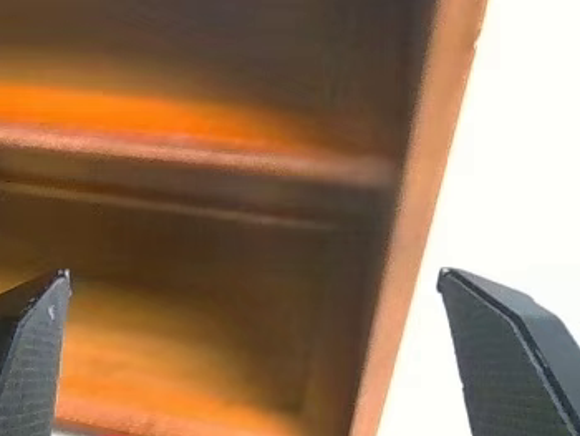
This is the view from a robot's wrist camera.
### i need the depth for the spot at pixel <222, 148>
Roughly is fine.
Approximately 22 cm.

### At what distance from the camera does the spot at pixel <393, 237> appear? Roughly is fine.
Approximately 23 cm.

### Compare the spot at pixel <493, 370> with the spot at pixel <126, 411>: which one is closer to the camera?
The spot at pixel <493, 370>.

